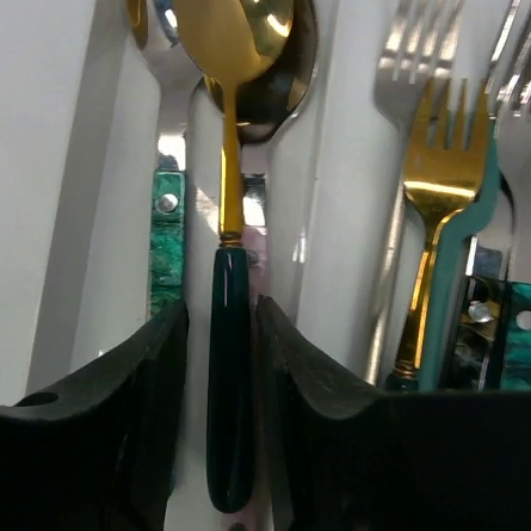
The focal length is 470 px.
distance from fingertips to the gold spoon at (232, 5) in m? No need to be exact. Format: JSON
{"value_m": 0.09}
